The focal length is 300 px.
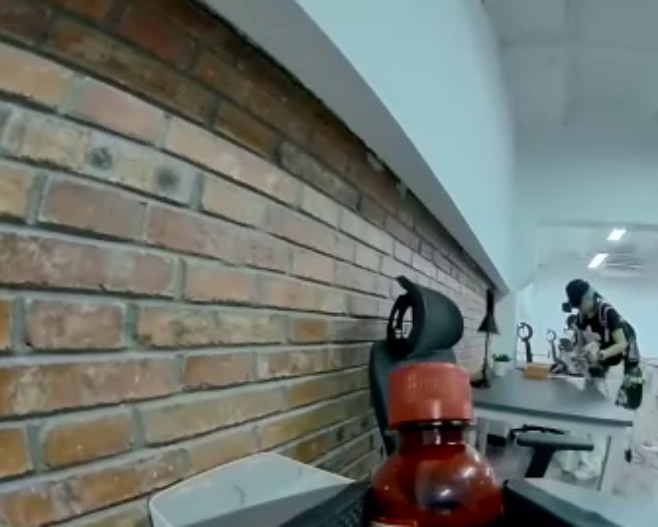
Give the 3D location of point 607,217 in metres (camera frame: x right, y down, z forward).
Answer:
(2.201, -0.540, 1.783)

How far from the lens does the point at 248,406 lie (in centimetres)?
43.1

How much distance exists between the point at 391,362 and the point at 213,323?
290 mm

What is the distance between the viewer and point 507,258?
74.19 inches

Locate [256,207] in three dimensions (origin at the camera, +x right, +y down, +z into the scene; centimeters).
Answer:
(-11.0, -8.5, 47.8)

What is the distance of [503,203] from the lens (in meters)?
1.712

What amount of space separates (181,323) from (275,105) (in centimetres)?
36.1

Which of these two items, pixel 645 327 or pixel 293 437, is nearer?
pixel 293 437

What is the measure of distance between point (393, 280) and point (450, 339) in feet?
0.742

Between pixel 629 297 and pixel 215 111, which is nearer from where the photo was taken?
pixel 215 111

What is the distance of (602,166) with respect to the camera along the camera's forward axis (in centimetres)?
188.5

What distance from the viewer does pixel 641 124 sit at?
5.568 feet

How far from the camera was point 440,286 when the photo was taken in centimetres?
110.9

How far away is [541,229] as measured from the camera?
2.190 m

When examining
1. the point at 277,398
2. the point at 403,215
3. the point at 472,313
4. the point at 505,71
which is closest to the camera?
the point at 277,398

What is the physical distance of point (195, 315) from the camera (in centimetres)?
39.2

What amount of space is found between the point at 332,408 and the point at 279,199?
410 millimetres

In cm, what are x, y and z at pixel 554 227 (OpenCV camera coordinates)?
(190.3, -42.8, 213.1)

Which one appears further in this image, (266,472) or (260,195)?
(260,195)

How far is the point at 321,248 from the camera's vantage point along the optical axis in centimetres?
58.7

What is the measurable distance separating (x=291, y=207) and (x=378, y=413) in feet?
1.212

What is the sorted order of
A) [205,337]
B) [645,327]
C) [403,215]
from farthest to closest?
[645,327], [403,215], [205,337]

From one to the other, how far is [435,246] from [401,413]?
3.437 feet
